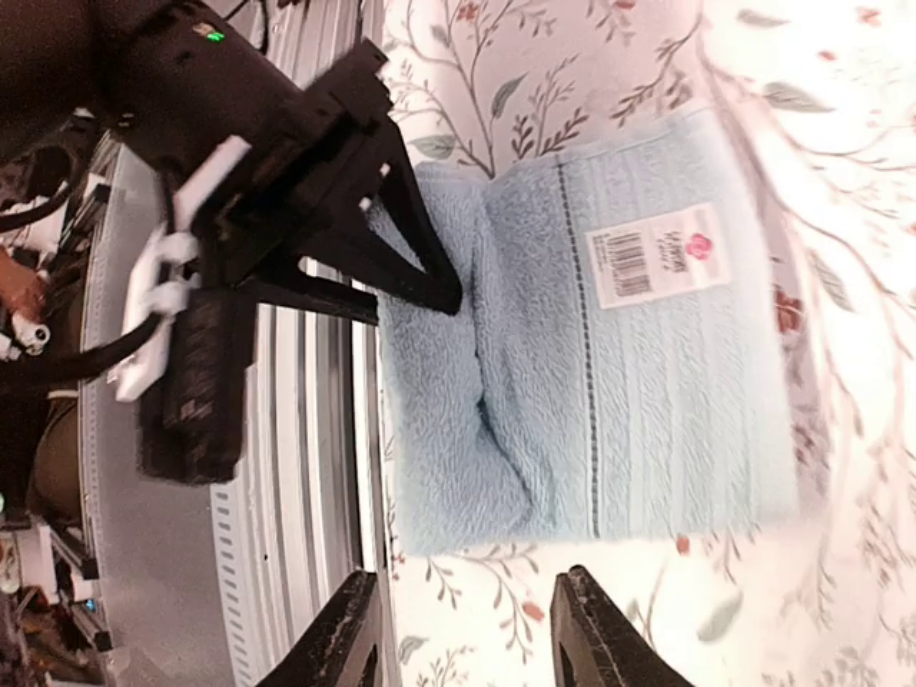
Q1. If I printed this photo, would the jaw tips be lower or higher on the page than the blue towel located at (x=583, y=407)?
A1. lower

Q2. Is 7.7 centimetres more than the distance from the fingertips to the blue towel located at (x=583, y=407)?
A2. no

